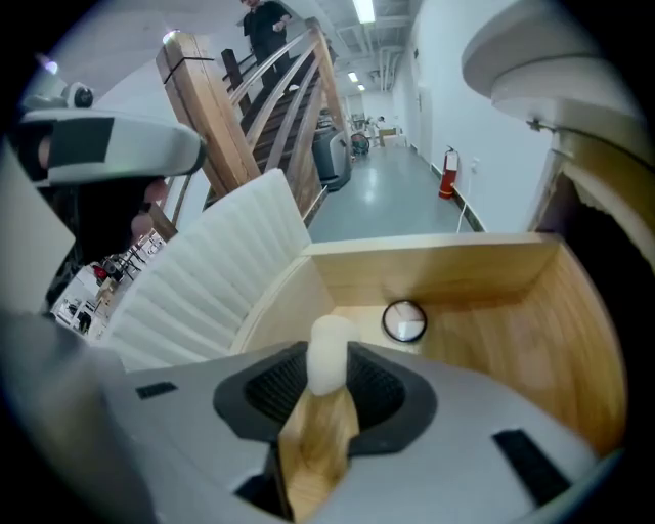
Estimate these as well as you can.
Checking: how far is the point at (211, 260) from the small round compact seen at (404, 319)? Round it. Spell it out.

eighteen centimetres

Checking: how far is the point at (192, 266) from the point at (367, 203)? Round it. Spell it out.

one hundred fifty-six centimetres

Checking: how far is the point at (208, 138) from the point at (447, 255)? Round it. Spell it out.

seventy-one centimetres

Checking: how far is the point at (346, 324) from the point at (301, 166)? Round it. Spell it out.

one hundred thirty-six centimetres

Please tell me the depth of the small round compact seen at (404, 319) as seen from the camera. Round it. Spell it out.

sixteen centimetres

